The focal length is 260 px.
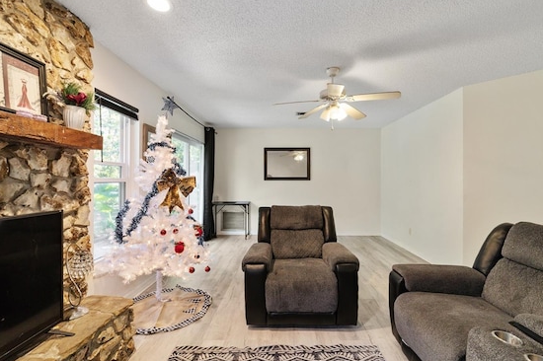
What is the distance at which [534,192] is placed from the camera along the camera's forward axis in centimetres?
293

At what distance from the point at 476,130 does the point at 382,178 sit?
9.05ft

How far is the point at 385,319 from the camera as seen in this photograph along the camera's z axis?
236 cm

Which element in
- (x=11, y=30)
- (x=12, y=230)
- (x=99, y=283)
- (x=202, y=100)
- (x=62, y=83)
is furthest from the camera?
(x=202, y=100)

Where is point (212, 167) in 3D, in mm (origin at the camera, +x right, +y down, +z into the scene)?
(-1271, -288, 5794)

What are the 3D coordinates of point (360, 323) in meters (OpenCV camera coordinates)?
(0.81, 1.29, 2.31)

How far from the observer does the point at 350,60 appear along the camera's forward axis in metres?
2.58

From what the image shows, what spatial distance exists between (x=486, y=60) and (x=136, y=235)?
380cm

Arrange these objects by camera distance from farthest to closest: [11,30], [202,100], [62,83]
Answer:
[202,100] > [62,83] > [11,30]

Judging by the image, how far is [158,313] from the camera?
8.26 ft

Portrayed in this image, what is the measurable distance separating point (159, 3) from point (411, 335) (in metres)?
2.72

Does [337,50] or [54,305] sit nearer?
[54,305]

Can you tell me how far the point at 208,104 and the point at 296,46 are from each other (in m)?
2.17

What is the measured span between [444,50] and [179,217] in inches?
119

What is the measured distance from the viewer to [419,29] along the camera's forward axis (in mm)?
2032

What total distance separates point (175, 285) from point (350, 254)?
2171mm

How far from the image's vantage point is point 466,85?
317 centimetres

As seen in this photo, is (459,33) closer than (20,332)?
No

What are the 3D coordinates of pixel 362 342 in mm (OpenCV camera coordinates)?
(723, 1280, 2013)

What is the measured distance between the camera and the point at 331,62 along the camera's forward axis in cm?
262

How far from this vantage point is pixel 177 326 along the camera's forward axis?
2.28 meters

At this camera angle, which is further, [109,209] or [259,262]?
[109,209]

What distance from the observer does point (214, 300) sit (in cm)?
279
